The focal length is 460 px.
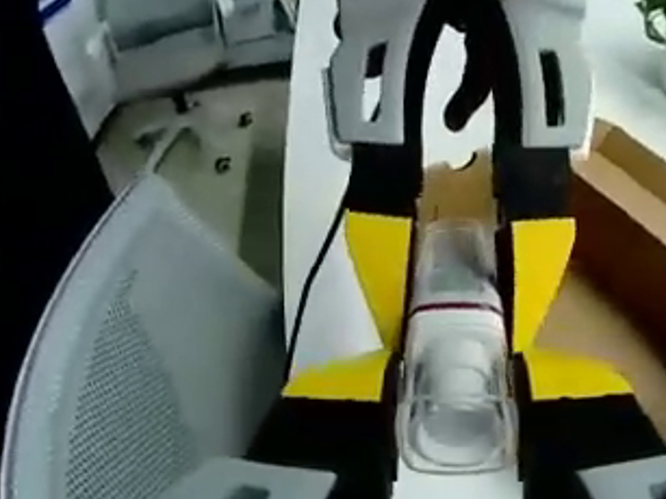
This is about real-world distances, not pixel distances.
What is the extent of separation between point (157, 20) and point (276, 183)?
874 mm

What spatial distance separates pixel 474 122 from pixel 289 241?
29.9 cm

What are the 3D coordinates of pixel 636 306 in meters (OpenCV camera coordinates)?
(0.251, 0.061, 0.327)

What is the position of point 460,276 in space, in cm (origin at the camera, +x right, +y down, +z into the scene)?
(3.8, 0.9, 13.5)

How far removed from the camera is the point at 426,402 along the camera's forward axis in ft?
0.316

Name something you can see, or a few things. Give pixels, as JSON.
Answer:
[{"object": "clear cap", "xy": [456, 411]}]

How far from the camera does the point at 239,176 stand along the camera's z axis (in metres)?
1.771

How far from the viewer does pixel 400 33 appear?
0.135m

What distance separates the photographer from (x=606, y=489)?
0.052 meters

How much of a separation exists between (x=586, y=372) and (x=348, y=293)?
0.325 m

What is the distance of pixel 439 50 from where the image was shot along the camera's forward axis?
0.723m

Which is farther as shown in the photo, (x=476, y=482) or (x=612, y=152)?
(x=612, y=152)

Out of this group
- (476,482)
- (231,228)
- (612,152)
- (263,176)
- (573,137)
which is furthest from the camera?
(263,176)

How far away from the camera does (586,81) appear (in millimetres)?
120

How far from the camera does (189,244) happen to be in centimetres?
33.9

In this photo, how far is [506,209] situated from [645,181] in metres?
0.415

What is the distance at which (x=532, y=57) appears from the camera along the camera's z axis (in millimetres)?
122

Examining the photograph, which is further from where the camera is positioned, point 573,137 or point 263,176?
point 263,176
